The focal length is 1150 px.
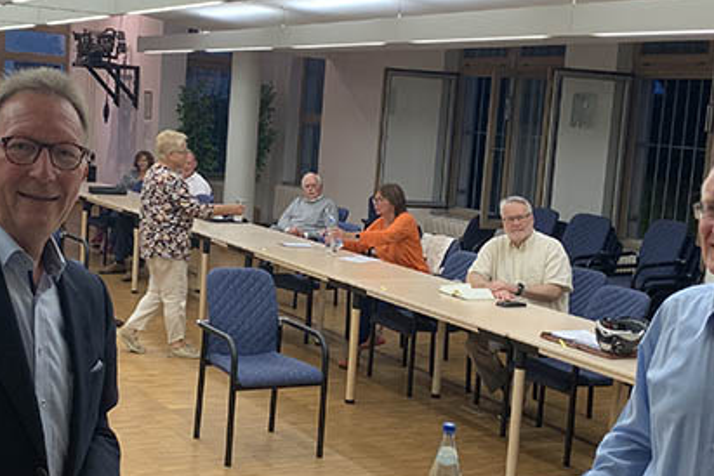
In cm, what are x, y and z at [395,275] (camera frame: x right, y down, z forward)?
(27, 27, 817)

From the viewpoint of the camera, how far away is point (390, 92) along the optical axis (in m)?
15.4

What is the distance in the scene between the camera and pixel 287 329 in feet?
33.9

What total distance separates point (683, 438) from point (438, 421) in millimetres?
5102

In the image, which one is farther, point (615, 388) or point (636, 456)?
point (615, 388)

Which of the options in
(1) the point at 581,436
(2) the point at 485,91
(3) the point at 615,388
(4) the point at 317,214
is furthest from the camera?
(2) the point at 485,91

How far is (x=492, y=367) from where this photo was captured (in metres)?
7.49

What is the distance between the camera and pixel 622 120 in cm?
1301

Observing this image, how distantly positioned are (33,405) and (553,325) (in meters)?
5.01

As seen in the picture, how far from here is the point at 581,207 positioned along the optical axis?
525 inches

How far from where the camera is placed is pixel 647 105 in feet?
42.6

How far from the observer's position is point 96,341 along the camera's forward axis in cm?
197

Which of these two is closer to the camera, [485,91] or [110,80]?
[485,91]

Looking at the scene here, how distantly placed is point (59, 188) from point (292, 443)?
4939mm

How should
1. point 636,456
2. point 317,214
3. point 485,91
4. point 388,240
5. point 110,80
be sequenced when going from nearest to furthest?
1. point 636,456
2. point 388,240
3. point 317,214
4. point 485,91
5. point 110,80

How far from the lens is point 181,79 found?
18515mm

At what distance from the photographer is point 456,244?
31.1ft

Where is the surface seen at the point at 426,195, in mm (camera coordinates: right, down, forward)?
(926, -568, 15817)

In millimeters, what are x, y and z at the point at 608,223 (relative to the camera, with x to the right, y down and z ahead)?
(2491, -134, 11825)

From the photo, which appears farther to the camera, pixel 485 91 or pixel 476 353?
pixel 485 91

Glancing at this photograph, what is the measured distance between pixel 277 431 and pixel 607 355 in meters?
2.13

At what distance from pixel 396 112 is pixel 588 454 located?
917cm

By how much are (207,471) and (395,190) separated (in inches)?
147
